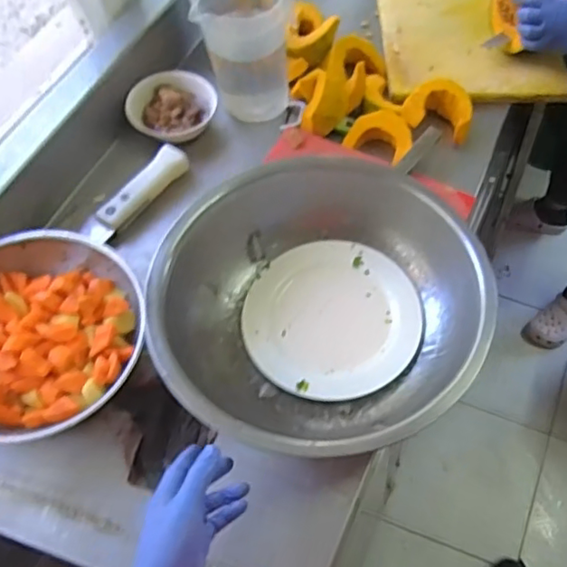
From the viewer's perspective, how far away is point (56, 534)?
2.420 ft

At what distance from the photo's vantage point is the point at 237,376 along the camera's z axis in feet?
2.545

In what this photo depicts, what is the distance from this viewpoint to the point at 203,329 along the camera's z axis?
79.4cm

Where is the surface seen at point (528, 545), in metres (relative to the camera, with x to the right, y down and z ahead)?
(0.644, 0.693, 1.401)

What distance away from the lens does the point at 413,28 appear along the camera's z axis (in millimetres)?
1131

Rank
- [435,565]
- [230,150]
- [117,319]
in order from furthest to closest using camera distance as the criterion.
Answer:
[435,565], [230,150], [117,319]

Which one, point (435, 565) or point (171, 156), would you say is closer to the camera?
point (171, 156)

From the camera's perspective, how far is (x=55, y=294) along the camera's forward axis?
830mm

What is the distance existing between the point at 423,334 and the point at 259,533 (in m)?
0.336

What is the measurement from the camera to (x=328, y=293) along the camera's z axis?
841 mm

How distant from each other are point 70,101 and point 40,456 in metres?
0.512

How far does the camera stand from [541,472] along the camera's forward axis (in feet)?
4.856

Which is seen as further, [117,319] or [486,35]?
[486,35]

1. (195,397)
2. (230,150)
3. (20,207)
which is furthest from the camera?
(230,150)

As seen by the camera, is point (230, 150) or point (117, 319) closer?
point (117, 319)

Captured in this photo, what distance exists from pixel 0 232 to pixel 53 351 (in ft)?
0.656

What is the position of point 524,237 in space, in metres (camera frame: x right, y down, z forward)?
(0.823, -0.155, 1.877)

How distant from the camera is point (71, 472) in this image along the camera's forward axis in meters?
0.770

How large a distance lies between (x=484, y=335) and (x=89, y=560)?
1.789 ft

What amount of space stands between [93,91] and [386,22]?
0.550 metres

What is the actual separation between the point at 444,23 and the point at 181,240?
28.62 inches

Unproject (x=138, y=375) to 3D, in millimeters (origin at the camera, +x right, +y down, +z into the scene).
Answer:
(-183, 126, 812)

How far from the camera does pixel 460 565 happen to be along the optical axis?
1.378 m
